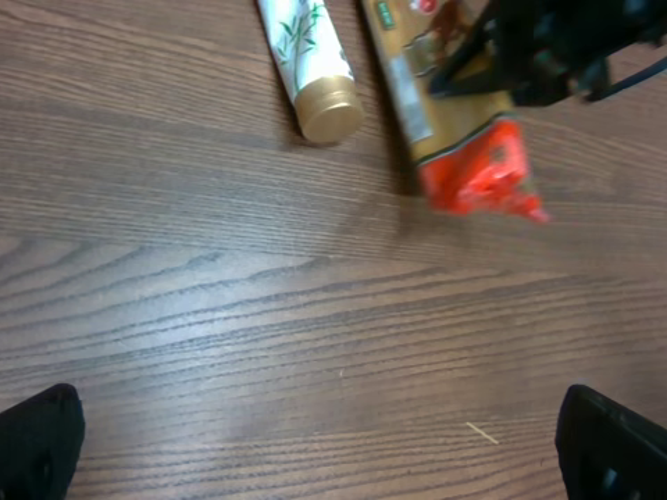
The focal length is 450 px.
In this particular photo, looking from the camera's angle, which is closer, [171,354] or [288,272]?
[171,354]

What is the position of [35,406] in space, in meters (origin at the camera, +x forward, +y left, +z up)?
(0.080, 0.055, -0.029)

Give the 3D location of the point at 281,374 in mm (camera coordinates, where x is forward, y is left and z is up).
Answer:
(296, 35, -82)

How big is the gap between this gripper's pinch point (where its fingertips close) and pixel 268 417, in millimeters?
207

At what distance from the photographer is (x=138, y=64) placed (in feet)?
1.00

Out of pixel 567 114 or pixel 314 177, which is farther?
pixel 567 114

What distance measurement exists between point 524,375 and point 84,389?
1.081ft

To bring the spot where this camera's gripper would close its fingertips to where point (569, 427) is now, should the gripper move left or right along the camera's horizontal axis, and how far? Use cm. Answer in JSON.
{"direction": "right", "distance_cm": 5.1}

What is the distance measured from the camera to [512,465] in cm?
35.4

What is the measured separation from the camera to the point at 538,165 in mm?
455

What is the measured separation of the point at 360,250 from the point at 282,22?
0.18 m

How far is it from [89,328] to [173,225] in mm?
80

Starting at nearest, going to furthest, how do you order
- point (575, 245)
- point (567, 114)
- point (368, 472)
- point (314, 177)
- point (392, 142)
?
point (368, 472) → point (314, 177) → point (392, 142) → point (575, 245) → point (567, 114)

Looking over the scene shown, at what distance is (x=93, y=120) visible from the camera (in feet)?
0.93

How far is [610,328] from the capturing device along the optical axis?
1.443 feet

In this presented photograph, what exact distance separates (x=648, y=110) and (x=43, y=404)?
68.5 cm

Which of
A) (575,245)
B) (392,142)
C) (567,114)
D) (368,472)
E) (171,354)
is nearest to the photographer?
(171,354)

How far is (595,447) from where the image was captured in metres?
0.08

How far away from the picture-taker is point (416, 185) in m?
0.38

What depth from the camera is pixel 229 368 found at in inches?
11.13

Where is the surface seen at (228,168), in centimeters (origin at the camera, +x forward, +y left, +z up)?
(31.6, 7.4, 5.7)

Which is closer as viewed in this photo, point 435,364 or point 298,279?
point 298,279

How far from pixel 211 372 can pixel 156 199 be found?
117 mm

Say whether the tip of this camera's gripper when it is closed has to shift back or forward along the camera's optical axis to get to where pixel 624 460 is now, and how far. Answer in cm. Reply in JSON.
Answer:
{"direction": "back", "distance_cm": 2.3}

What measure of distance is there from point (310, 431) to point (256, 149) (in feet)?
0.66

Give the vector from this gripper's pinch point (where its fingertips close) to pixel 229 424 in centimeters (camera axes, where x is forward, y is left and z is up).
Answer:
(18.0, 5.9, -7.4)

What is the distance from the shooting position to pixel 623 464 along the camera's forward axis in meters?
0.07
